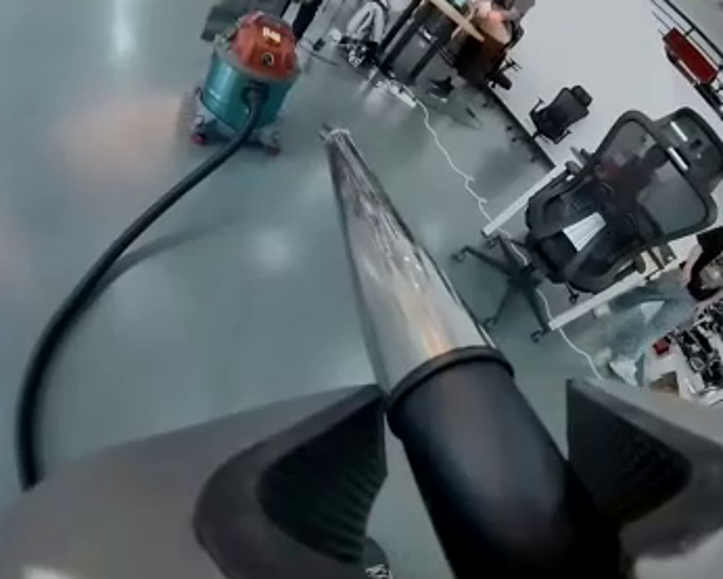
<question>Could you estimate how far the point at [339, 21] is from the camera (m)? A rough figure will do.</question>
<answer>Approx. 2.40 metres</answer>
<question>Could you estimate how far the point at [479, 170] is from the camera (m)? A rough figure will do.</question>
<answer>Approx. 2.27 metres</answer>
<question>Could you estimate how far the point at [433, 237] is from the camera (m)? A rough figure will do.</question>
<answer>Approx. 1.52 metres</answer>
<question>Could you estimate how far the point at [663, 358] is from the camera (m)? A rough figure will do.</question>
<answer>Approx. 2.65 metres</answer>
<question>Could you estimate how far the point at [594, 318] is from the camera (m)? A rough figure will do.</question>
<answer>Approx. 1.98 metres</answer>
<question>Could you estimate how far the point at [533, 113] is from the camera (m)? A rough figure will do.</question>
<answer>Approx. 3.21 metres</answer>
